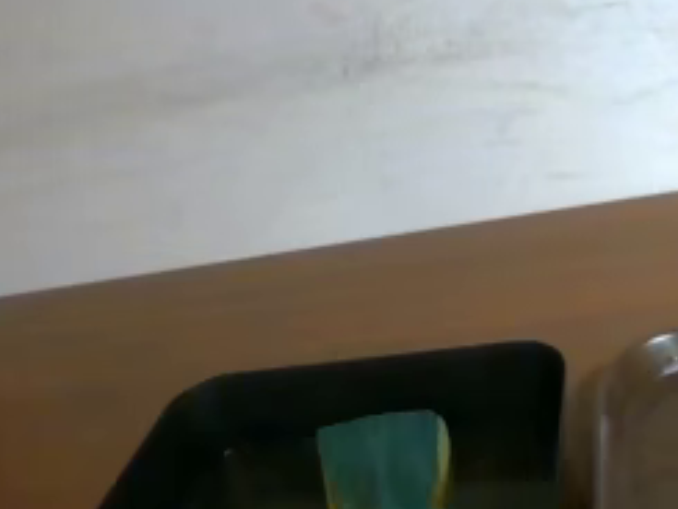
<question>Checking: how far is the point at (76, 499) from my camera right now?</question>
<answer>45.9 centimeters.</answer>
<question>What depth does the camera see the point at (615, 316) at?</question>
<answer>46.8 centimeters.</answer>
<question>The point at (673, 349): less than 20 centimeters from camera?</question>
<answer>No.</answer>
<question>Straight-line distance, the point at (76, 499) to the point at (615, 316)?</question>
<answer>29.1 centimeters.</answer>
<question>Identify the one closer to the camera: the point at (333, 300) or the point at (493, 443).</question>
<answer>The point at (493, 443).</answer>
<question>how much farther is the point at (280, 242) compared to the point at (615, 228)</question>
<answer>12.1 centimeters.</answer>
